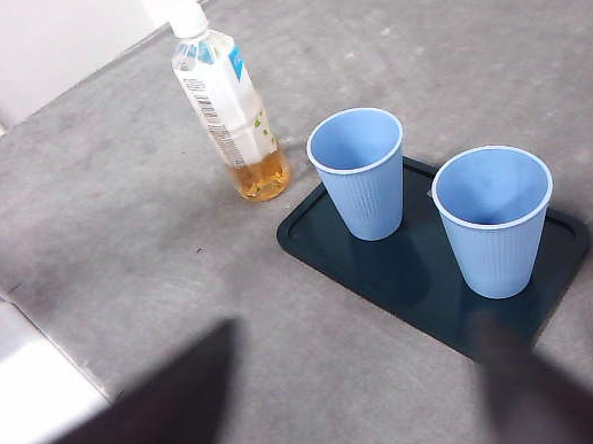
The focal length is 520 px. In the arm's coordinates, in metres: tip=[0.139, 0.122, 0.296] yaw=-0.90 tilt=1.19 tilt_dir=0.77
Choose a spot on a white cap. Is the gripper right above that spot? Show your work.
White cap: pixel (189, 22)
Where the gripper would land: below the picture
Offset right in the picture ~ -0.160 m
Offset up in the picture ~ 0.367 m
Picture right, in the arm's axes = (cos(yaw), sin(yaw)) = (cos(-0.90), sin(-0.90)) = (0.622, -0.783)
Picture up, in the arm's axes = (-sin(yaw), cos(yaw)) = (0.783, 0.622)
Move = offset right * picture right + offset up * picture up = -0.160 * (0.622, -0.783) + 0.367 * (0.783, 0.622) = (0.188, 0.354) m
Goal = tip + move = (0.139, 0.122) + (0.188, 0.354) = (0.327, 0.476) m
Distance to move = sqrt(0.188**2 + 0.354**2) = 0.401 m
Lined up (within 0.02 m)? 0.401 >= 0.02, so no
